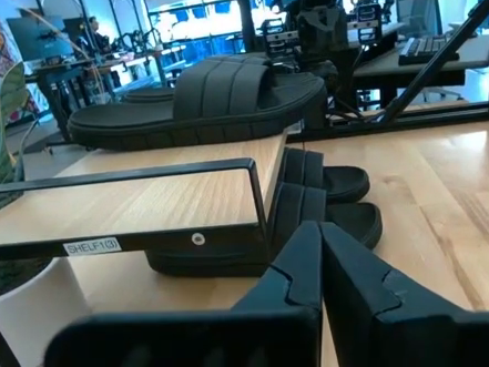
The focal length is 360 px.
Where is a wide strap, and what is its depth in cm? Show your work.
Position in the image: (220, 85)
Edges: (175, 89), (262, 89)
Size in the image = 262 - 175 = 87 px
Actual size: about 7.0 cm
Depth = focal length * actual size / size in the image = 360 * 7.0 / 87 = 29.0 cm
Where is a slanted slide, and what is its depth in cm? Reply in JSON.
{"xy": [236, 102], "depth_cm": 27.9}
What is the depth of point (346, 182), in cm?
47.1
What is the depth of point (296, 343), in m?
0.035
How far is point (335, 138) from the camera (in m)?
0.718
